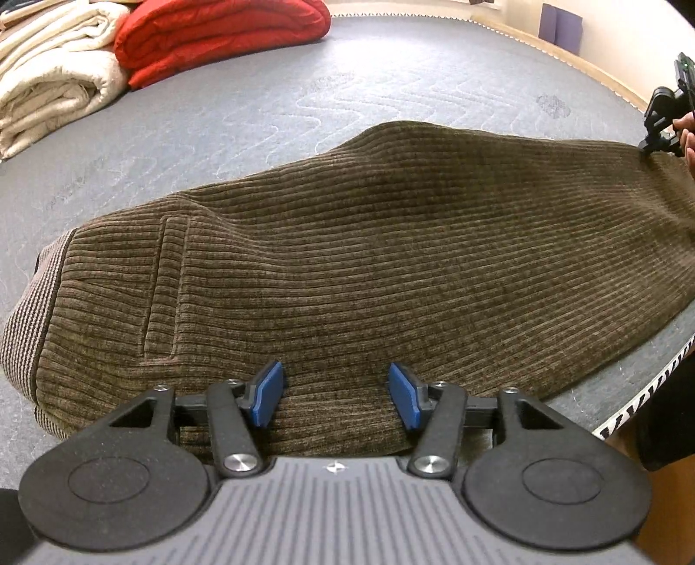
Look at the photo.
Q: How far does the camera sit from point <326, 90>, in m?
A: 0.438 metres
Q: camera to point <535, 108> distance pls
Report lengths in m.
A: 0.421 metres
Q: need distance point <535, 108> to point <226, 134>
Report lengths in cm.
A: 50.6 centimetres
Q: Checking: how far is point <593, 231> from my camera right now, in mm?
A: 217 millimetres
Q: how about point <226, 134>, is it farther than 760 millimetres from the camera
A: no
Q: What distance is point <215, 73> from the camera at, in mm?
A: 582 millimetres
